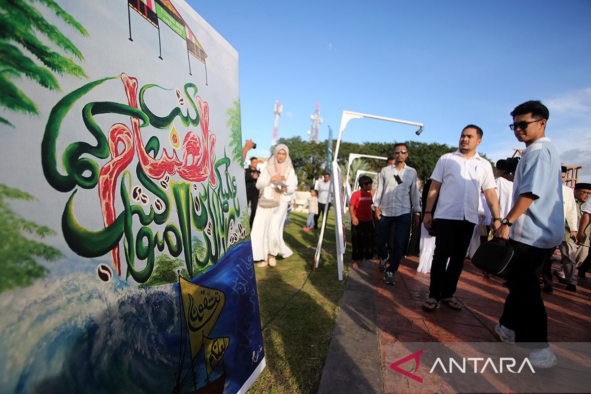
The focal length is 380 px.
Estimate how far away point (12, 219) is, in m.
1.013
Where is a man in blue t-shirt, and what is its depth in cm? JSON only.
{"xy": [532, 233], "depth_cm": 253.4}
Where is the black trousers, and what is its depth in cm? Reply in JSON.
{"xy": [526, 296], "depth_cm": 249.4}
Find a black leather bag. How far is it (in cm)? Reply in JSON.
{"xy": [494, 257], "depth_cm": 249.6}
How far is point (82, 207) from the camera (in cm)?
117.1
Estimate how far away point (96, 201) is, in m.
1.218
